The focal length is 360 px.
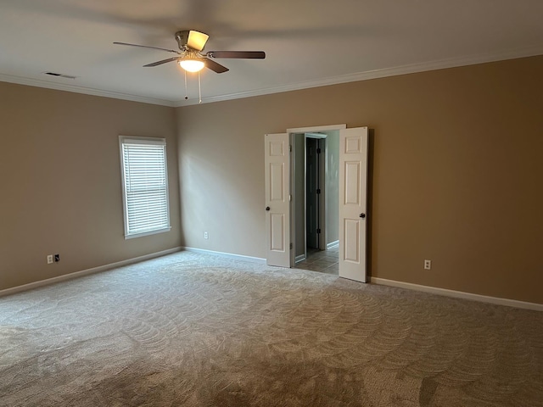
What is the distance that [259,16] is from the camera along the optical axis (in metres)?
2.81

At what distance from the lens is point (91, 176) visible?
5422 millimetres

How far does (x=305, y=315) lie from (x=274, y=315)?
337 mm

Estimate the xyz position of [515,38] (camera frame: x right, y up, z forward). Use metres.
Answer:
(2.32, 1.57, 3.38)

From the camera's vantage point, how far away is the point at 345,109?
4.91 m

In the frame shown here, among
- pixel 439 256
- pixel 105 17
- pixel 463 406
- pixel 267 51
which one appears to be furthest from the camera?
pixel 439 256

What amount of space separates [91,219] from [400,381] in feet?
15.7

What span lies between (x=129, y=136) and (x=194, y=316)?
344cm

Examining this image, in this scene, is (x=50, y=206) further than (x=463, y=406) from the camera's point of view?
Yes

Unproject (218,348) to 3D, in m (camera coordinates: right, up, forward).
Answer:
(-0.47, -1.28, 3.14)

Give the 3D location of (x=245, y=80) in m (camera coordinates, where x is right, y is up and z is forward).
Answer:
(-0.36, 1.71, 4.96)

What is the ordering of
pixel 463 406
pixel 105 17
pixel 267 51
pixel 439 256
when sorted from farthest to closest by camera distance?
pixel 439 256 → pixel 267 51 → pixel 105 17 → pixel 463 406

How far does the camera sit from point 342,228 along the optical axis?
4988mm

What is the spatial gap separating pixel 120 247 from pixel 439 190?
4882 mm

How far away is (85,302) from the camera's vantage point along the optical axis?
4.27m

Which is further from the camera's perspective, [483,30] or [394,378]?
[483,30]

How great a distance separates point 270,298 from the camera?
431 cm

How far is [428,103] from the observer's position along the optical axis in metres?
4.29

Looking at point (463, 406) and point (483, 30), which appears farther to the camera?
point (483, 30)

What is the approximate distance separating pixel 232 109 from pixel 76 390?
15.0 feet

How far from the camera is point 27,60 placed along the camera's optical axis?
12.8 feet

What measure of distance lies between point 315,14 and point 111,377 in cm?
321

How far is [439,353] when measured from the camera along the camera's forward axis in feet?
9.87
